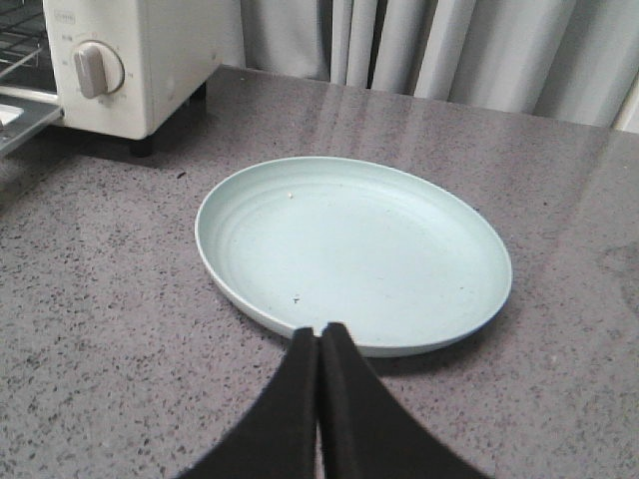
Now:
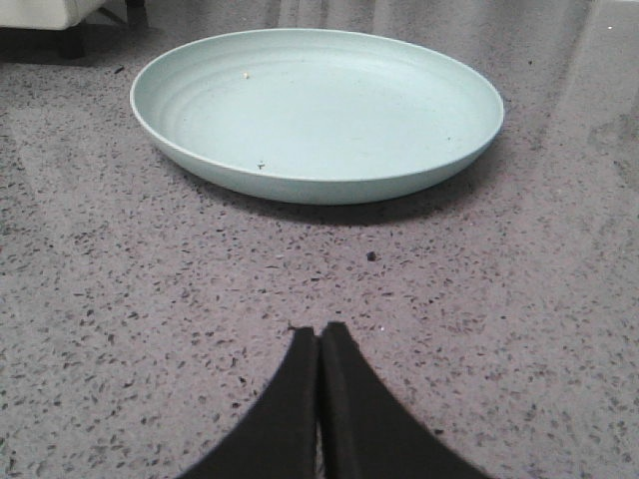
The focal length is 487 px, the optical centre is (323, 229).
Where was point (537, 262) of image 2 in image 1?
[525, 436]
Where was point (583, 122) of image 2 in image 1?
[585, 280]
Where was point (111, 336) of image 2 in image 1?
[162, 469]
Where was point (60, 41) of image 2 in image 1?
[133, 141]
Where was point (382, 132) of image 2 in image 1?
[404, 273]
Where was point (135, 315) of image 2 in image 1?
[183, 449]
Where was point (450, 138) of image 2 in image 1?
[463, 288]
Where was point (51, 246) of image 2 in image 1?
[117, 368]
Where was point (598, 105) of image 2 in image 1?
[601, 261]
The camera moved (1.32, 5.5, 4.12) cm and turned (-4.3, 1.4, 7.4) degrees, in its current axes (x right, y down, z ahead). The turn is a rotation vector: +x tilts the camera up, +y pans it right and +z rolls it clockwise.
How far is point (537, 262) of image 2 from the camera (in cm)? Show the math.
In image 1: (525, 436)
Lens distortion: small
Without the rotation = (525, 436) rotated by (4.3, -1.4, -7.4) degrees = (528, 367)
Disparity in y = 367 - 262 = 105 px
Pixels from centre = 367 - 229 = 138 px
Depth = (focal length * move down - pixels from centre * move ahead) / disparity = (487 * 5.5 - 138 * 4.12) / 105 = (2678.5 - 568.56) / 105 = 2109.94 / 105 = 20.1 cm
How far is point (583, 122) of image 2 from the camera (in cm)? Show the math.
In image 1: (585, 280)
Lens distortion: small
Without the rotation = (585, 280) rotated by (4.3, -1.4, -7.4) degrees = (571, 210)
Disparity in y = 210 - 122 = 88 px
Pixels from centre = 210 - 229 = -19 px
Depth = (focal length * move down - pixels from centre * move ahead) / disparity = (487 * 5.5 - (-19) * 4.12) / 88 = (2678.5 - (-78.28)) / 88 = 2756.78 / 88 = 31.3 cm
